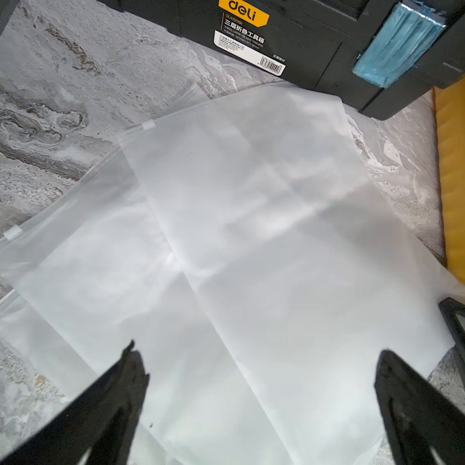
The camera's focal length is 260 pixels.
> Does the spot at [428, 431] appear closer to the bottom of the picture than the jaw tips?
yes
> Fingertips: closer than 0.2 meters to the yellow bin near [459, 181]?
no
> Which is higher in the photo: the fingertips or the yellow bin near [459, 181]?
the yellow bin near [459, 181]
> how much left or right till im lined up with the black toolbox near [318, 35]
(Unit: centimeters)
5.4 centimeters to the right
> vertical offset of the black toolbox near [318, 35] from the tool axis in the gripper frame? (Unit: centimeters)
12.3 centimeters up
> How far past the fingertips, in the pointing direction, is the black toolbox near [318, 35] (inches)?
~9.1 inches
